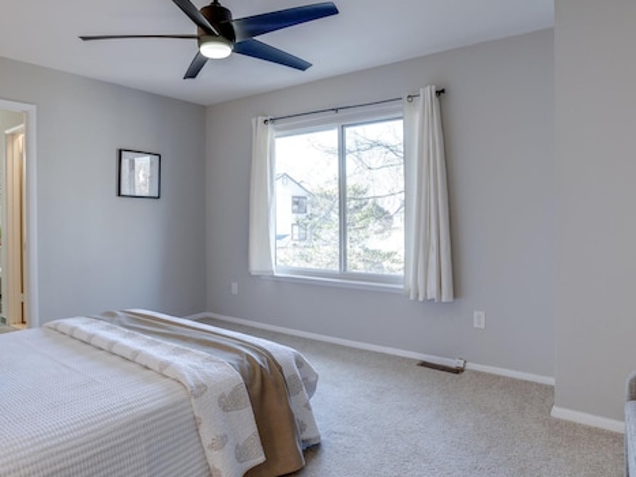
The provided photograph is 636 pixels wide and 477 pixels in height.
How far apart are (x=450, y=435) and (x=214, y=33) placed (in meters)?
2.42

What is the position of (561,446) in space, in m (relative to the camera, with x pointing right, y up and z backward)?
(1.21, -1.03, -2.29)

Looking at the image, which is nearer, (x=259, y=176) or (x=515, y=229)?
(x=515, y=229)

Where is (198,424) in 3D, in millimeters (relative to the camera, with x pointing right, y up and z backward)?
(-448, -689, -1611)

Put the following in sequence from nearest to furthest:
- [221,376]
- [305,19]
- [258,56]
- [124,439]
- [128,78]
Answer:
[124,439], [221,376], [305,19], [258,56], [128,78]

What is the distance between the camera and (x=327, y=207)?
163 inches

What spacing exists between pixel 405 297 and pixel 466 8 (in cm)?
214

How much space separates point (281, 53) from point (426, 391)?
2372 millimetres

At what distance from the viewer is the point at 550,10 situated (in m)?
2.77

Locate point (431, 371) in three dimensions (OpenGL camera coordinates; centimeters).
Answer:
(84, -99, -334)

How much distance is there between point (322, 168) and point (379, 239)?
90 cm

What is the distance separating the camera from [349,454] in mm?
2163

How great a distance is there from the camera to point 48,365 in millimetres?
1807

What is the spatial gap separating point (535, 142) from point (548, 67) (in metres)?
0.50

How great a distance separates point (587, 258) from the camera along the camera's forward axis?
2498mm

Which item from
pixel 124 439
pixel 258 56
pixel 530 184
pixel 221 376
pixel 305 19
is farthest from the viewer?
pixel 530 184

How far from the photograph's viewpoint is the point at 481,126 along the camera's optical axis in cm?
330

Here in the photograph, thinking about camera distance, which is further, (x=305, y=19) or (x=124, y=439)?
(x=305, y=19)

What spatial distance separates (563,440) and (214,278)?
11.8ft

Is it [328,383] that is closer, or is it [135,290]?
[328,383]

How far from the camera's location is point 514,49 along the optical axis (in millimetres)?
3151

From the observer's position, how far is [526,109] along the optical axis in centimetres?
313

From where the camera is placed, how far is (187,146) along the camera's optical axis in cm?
470
